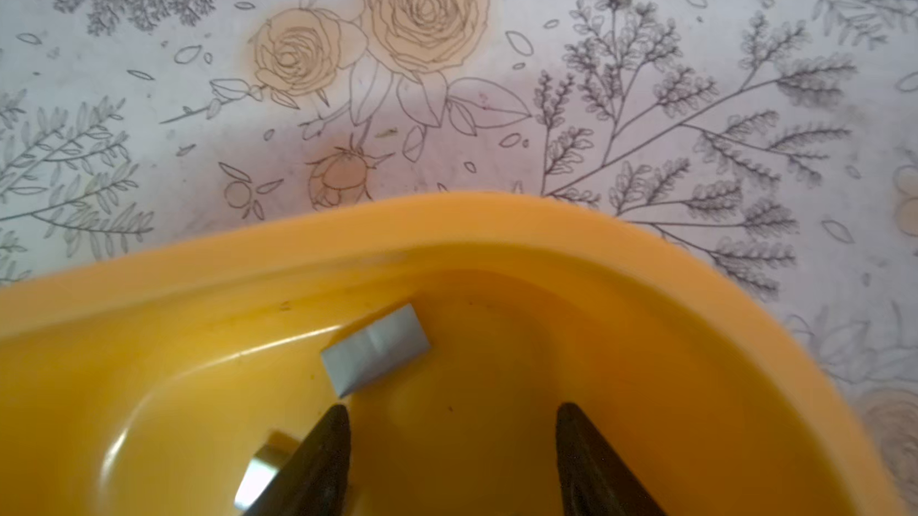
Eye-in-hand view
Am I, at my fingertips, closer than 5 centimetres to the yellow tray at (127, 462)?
nope
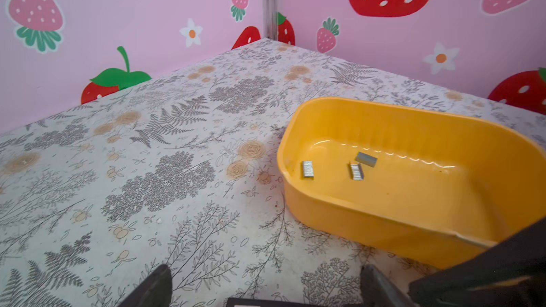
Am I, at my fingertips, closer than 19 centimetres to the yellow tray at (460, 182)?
nope
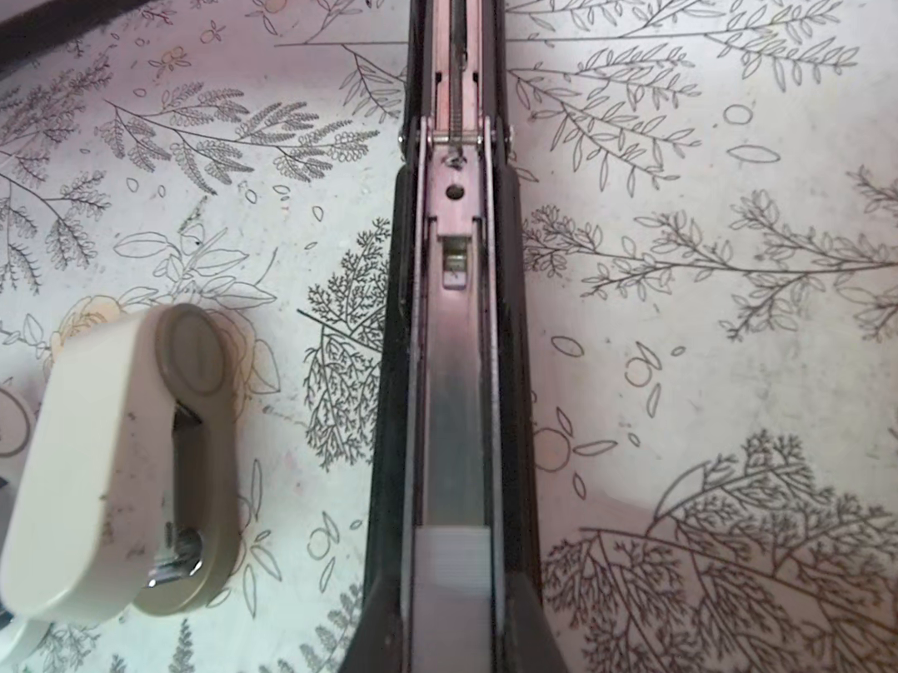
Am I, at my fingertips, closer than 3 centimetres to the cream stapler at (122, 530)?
nope
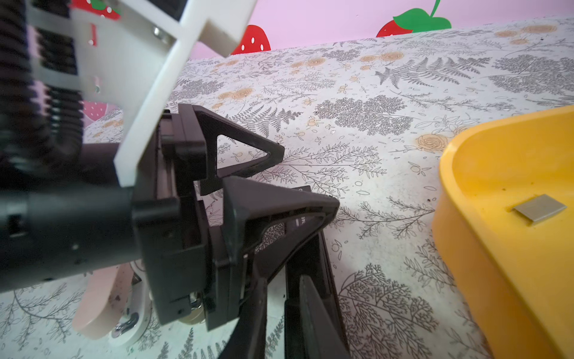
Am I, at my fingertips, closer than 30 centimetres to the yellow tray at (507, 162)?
yep
